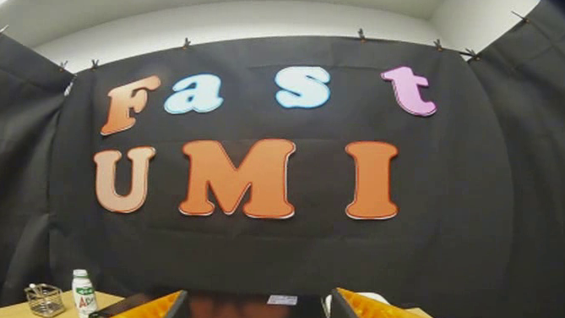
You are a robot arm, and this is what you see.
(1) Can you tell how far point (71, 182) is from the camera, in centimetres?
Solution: 103
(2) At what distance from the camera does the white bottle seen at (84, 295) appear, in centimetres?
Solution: 50
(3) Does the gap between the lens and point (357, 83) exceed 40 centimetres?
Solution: Yes.
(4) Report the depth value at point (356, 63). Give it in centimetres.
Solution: 100
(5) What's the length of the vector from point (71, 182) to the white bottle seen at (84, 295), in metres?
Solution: 0.77
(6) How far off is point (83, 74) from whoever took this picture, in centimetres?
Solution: 119
